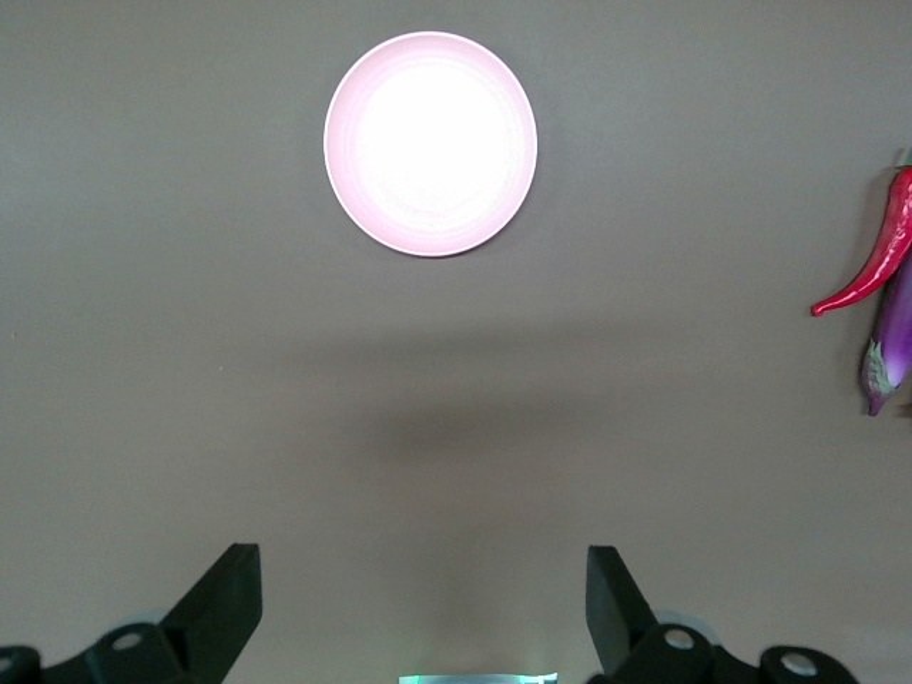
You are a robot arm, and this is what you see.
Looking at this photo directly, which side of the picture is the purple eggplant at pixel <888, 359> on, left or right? right
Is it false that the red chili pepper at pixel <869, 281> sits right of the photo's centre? no
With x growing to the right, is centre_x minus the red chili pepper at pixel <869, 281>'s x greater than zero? no
